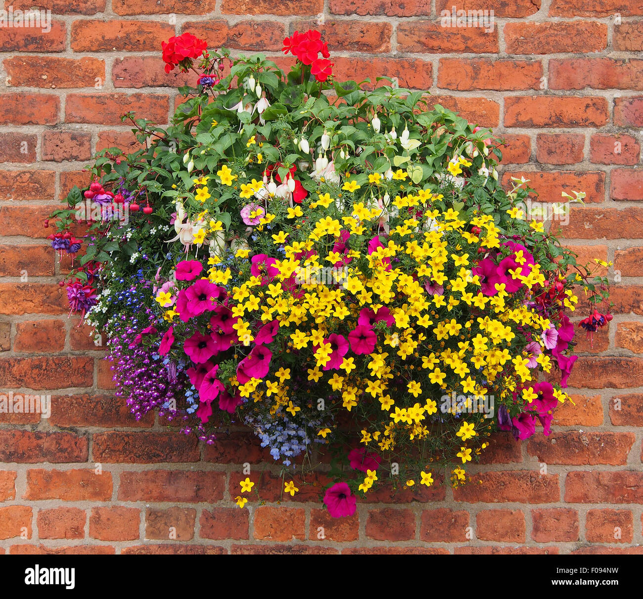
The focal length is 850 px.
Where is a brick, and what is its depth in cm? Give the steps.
Pixel: (145, 447)
Endpoints: (93, 447), (197, 449)
Size in pixels = sqrt((197 - 93)**2 + (449 - 447)**2) = 104 px
Physical size ~ 21.5 cm
Distance from the camera = focal length * physical size / size in pixels = 850 * 21.5 / 104 = 175.7 cm
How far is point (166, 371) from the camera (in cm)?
157.8
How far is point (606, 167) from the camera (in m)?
1.78
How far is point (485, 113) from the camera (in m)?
1.79
